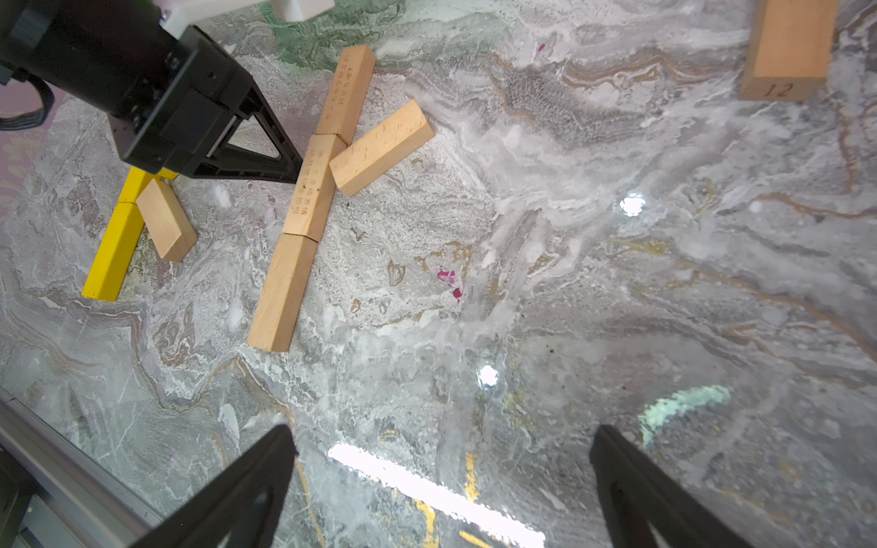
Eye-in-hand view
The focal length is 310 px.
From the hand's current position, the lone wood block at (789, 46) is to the right.
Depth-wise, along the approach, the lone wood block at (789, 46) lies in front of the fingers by 4.2 in.
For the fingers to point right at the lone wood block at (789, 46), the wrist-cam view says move up.
